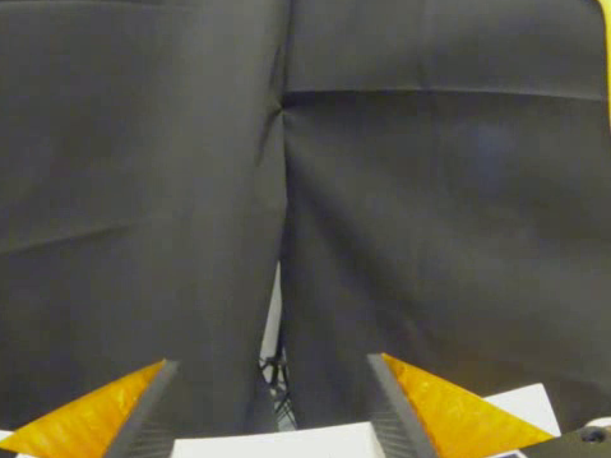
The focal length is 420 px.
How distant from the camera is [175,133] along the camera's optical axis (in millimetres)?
574

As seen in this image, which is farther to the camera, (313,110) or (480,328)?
(313,110)

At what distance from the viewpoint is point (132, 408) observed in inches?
4.22

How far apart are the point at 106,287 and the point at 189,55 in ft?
1.407

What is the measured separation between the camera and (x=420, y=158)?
54.5cm

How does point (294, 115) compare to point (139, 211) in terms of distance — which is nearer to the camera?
point (139, 211)

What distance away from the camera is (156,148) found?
563 millimetres

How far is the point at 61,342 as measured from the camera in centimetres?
54.0

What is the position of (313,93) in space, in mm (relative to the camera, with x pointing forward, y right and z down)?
(646, 15, -256)

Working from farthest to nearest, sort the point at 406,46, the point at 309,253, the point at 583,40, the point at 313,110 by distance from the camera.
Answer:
the point at 309,253, the point at 313,110, the point at 406,46, the point at 583,40

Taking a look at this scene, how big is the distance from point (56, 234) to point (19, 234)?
56 mm

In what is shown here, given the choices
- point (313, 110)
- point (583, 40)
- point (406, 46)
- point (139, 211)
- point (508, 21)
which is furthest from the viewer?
point (313, 110)

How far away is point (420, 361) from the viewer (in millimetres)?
621

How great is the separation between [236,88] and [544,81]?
0.456 m

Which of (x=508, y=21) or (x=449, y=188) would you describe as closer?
(x=508, y=21)

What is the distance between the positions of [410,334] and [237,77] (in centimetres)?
54.5

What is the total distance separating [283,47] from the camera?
25.31 inches

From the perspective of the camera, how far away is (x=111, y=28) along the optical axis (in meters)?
0.470

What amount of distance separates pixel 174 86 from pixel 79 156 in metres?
0.185

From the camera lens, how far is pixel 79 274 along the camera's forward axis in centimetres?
53.9

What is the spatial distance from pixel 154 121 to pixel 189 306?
349 mm

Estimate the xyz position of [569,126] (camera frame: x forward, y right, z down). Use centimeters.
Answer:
(39.4, 31.6, -12.7)

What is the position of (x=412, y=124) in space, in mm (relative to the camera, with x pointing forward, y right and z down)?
(539, 153, -163)
